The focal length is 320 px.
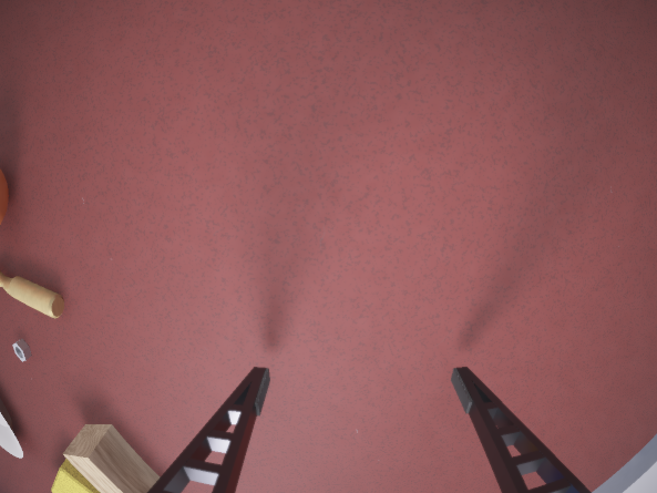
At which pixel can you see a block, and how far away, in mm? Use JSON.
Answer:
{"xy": [111, 465], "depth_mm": 124}

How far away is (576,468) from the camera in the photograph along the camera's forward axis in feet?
0.49

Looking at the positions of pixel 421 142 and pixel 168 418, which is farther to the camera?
pixel 168 418

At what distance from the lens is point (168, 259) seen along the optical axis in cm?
11.0

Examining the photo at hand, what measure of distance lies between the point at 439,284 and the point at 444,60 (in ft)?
0.26

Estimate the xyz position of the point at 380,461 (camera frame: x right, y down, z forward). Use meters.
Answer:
(0.026, 0.112, 0.137)

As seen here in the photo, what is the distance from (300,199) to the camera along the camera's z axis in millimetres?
103

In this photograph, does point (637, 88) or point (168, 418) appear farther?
point (168, 418)

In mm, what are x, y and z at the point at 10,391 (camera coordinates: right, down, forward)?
(-273, 122, 150)

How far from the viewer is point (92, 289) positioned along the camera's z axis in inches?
4.56

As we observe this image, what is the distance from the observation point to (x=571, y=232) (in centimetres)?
10.2

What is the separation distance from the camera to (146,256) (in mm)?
110

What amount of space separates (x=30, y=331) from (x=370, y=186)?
0.691 feet

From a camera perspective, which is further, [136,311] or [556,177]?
[136,311]

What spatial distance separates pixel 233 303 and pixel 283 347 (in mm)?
26

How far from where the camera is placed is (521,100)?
90 mm

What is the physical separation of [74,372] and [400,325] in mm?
181

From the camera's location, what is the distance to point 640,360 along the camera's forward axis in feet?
0.40

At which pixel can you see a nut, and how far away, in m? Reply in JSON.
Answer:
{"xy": [24, 350], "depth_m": 0.126}
